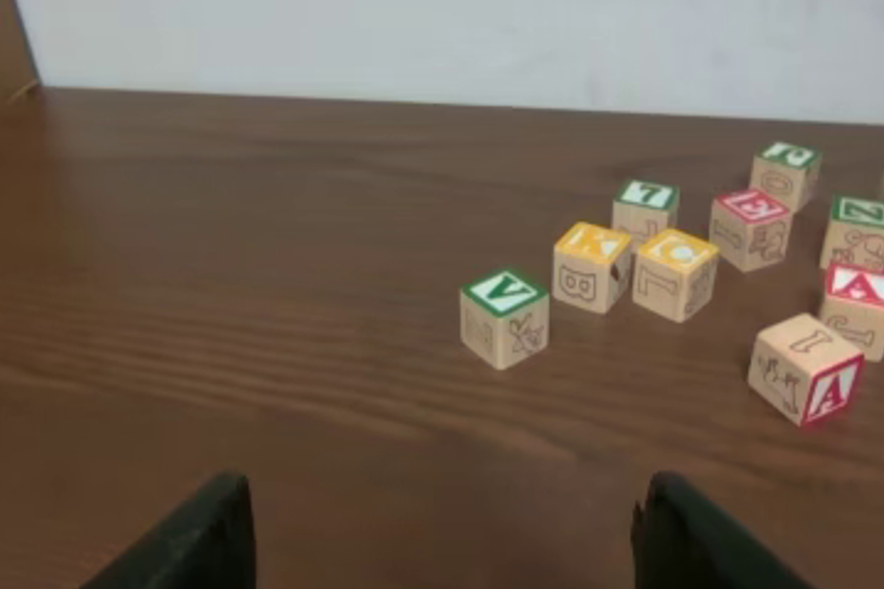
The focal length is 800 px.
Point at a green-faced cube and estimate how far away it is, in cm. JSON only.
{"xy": [501, 299], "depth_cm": 35.9}
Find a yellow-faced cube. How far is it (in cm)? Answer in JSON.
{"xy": [675, 257], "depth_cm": 38.2}
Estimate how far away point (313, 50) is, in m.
0.640
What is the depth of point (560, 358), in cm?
36.9
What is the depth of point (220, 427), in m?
0.341
